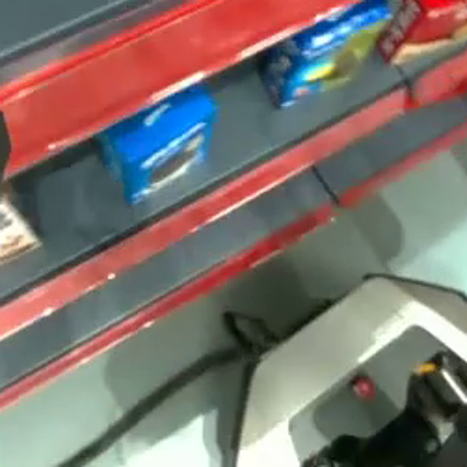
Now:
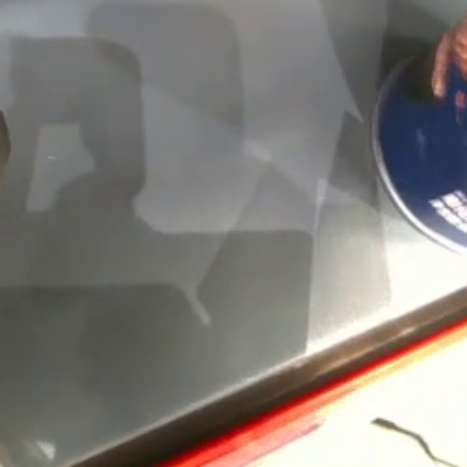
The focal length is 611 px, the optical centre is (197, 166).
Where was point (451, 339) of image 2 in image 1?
out of view
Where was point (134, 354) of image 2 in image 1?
out of view
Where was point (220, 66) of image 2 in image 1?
out of view
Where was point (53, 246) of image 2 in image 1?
out of view
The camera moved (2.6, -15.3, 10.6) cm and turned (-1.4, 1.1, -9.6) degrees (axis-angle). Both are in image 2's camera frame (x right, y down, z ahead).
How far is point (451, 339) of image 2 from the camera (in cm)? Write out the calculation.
Match in image 1: out of view, so can't triangulate
Depth ~ 16.0 cm
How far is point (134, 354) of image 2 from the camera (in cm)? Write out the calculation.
Match in image 1: out of view, so can't triangulate
Depth ~ 14.4 cm
